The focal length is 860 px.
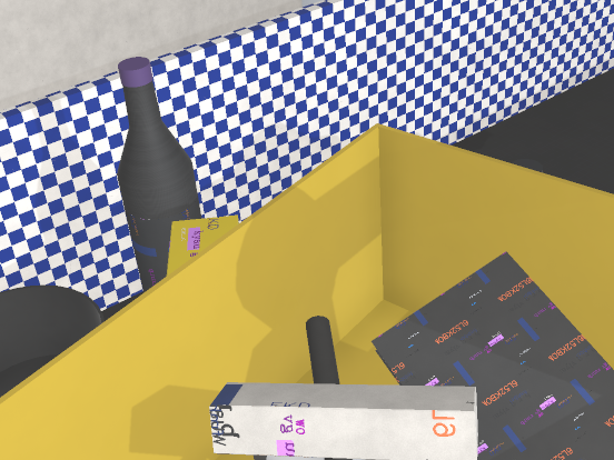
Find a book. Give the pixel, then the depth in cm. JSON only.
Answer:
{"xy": [531, 401], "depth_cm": 62.0}

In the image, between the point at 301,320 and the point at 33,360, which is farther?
the point at 33,360

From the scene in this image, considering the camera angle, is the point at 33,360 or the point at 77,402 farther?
the point at 33,360

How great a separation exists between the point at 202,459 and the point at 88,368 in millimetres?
198

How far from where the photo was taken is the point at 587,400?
0.612m

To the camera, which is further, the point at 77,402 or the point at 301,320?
the point at 301,320

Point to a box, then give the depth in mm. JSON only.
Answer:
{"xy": [347, 421], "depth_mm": 584}

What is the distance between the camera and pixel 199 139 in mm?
1063

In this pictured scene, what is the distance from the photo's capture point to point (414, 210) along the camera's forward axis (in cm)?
84.9

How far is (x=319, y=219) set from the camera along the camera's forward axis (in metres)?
0.793

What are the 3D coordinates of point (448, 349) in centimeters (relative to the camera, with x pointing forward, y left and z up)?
(65.3, -10.7, -9.0)

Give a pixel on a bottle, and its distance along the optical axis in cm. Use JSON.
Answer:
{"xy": [151, 175], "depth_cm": 82.1}

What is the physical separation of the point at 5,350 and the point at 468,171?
50.6 centimetres

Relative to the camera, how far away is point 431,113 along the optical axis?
51.24 inches

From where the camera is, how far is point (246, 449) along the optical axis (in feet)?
1.984

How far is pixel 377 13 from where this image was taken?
114.7 centimetres

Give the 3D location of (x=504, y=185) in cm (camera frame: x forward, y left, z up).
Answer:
(76.2, -17.4, 4.0)

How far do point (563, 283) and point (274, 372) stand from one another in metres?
0.278

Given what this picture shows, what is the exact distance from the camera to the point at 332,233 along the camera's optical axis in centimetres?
81.9

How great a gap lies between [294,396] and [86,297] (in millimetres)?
316
